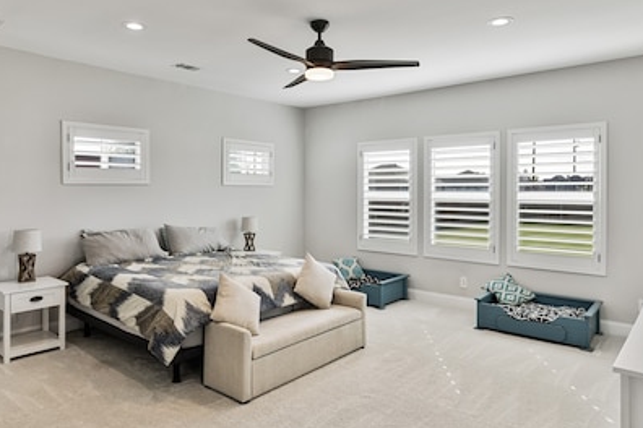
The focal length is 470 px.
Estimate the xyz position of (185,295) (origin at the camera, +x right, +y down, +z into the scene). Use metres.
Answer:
(-1.00, 0.60, 3.45)

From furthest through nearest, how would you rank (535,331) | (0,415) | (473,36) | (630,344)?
(535,331) → (473,36) → (0,415) → (630,344)

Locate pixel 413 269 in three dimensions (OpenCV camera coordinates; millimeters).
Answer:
(1170, 712, 6167)

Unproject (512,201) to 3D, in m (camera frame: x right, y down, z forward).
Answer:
(2.10, -0.14, 5.32)

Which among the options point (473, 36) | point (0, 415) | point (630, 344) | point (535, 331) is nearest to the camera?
point (630, 344)

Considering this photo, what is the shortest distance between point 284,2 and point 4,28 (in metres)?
2.38

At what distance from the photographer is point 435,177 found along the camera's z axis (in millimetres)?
5918

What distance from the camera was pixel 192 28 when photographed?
3683mm

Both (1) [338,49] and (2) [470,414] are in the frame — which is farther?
(1) [338,49]

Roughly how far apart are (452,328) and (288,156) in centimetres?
345

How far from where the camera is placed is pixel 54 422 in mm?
2931

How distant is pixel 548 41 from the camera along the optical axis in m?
4.07

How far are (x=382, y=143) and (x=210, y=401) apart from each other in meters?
4.12

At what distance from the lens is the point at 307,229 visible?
732 centimetres

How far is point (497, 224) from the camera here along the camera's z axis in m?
5.45

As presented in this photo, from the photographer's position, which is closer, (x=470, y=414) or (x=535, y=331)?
(x=470, y=414)

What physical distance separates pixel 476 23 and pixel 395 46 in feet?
2.50

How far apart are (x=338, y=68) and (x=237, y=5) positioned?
86 centimetres

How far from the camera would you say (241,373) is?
10.7ft

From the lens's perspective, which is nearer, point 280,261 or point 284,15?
point 284,15

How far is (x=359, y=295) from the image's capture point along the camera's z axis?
432 cm

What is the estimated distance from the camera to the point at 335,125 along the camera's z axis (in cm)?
690

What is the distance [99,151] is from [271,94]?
2361mm
